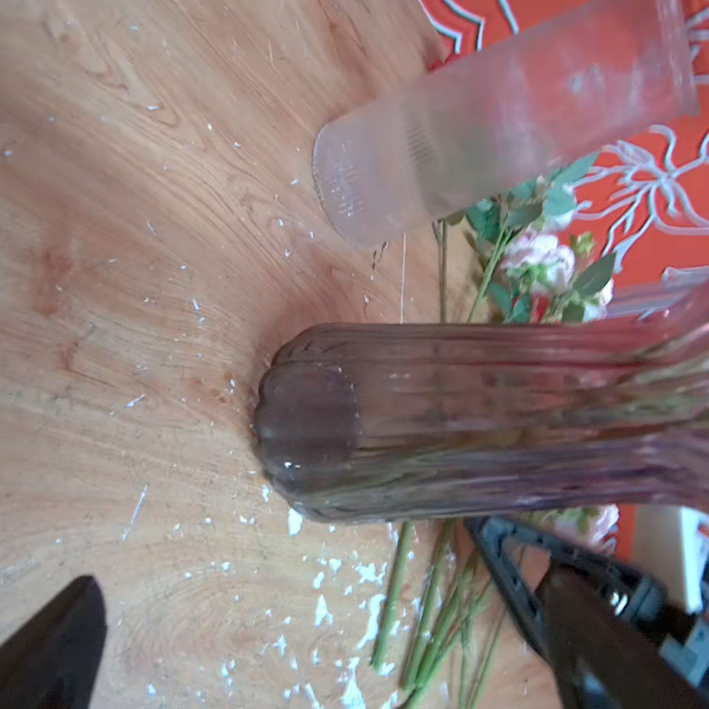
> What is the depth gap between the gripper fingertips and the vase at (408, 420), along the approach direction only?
About 103 millimeters.
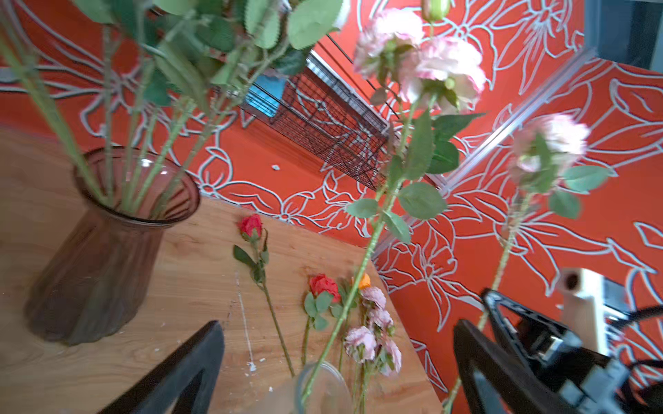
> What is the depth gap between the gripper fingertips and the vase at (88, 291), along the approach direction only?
About 114 millimeters.
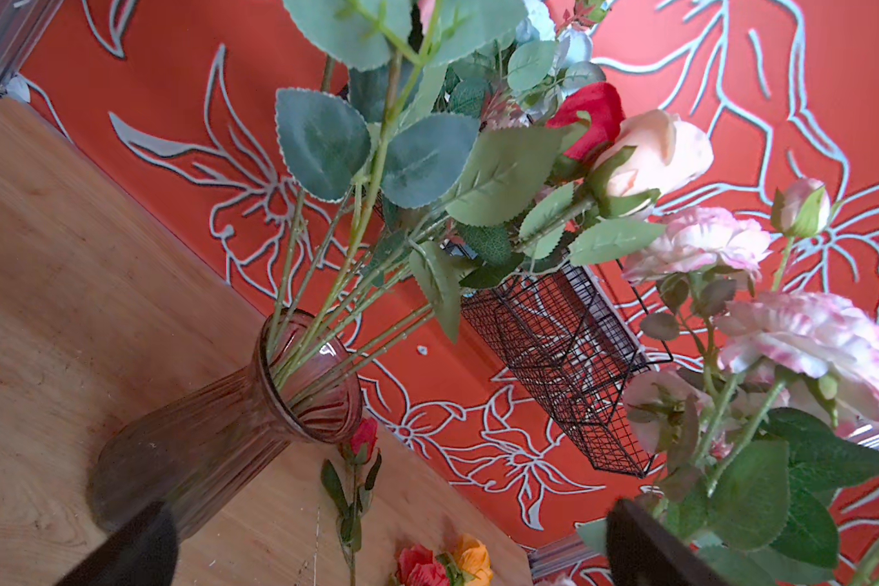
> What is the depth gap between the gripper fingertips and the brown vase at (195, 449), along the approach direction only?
About 166 millimeters.
